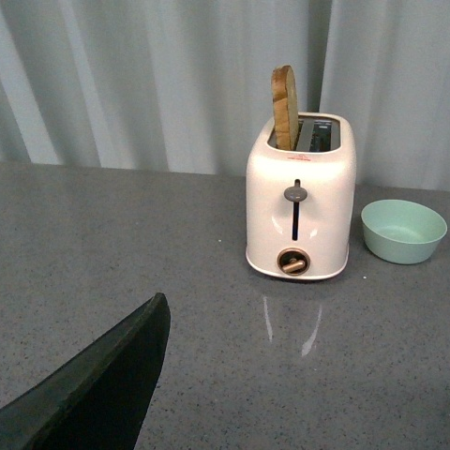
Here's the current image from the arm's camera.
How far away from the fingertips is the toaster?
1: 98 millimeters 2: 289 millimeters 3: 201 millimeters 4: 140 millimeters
2
